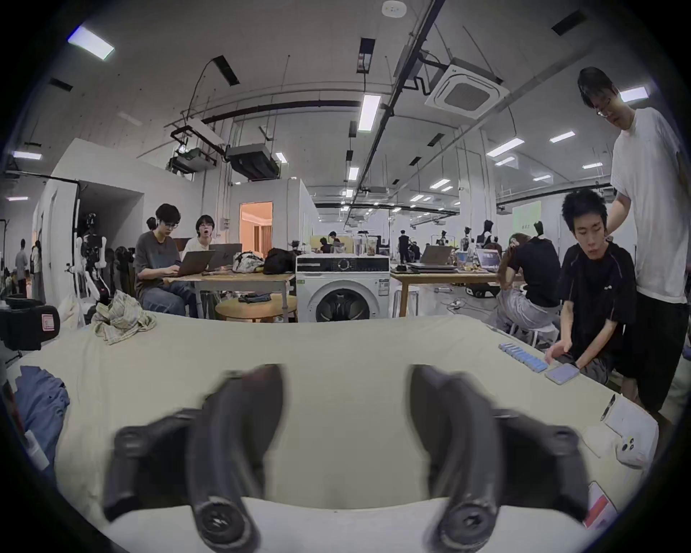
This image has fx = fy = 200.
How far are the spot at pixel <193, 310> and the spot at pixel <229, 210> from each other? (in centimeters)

around 524.5 cm

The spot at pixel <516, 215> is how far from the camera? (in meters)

around 3.652 m

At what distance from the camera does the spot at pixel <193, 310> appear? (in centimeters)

around 138.5 cm

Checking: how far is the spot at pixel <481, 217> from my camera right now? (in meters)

around 5.126 m

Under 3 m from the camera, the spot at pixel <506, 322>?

yes

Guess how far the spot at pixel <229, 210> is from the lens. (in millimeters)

around 5463 mm

